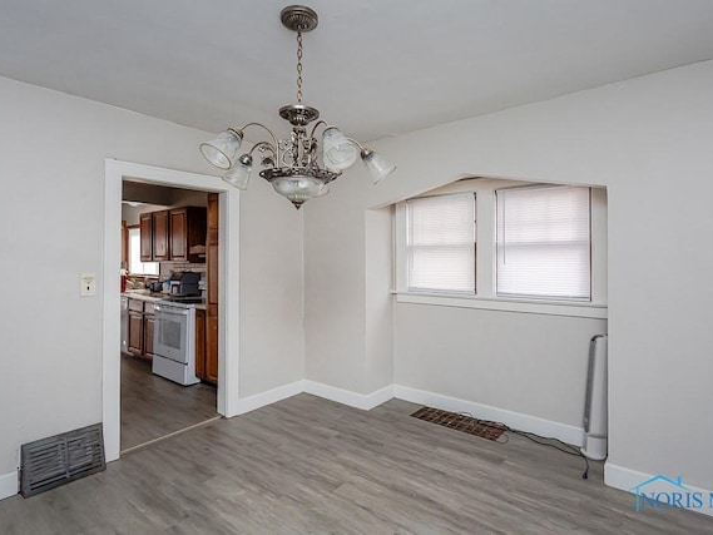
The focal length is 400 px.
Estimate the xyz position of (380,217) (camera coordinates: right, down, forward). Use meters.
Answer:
(0.25, -0.52, 4.12)

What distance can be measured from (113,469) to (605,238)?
4.00 meters

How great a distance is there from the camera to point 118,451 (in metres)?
3.05

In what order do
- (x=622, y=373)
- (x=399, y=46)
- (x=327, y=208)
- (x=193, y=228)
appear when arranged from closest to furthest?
(x=399, y=46) < (x=622, y=373) < (x=327, y=208) < (x=193, y=228)

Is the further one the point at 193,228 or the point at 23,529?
the point at 193,228

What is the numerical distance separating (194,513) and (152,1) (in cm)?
269

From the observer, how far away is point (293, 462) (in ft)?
9.65

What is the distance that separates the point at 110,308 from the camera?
302 cm

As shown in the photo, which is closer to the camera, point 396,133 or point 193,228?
point 396,133

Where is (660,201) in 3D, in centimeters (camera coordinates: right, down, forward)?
(189, -41, 243)

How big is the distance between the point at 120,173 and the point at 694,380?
410 centimetres

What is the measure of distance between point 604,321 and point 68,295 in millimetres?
3915

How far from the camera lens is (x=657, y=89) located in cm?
244

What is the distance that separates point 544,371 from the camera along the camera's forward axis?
3306mm

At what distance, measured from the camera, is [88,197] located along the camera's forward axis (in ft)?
9.58

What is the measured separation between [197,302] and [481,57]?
13.8 feet

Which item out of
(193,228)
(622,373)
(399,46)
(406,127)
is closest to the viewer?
(399,46)

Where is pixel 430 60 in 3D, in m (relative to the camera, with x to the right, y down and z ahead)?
(0.43, -1.20, 2.31)

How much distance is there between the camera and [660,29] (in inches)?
77.7

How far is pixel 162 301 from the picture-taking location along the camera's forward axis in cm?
508

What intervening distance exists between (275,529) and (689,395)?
255cm

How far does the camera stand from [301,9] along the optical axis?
181 centimetres

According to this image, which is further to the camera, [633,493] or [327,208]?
[327,208]
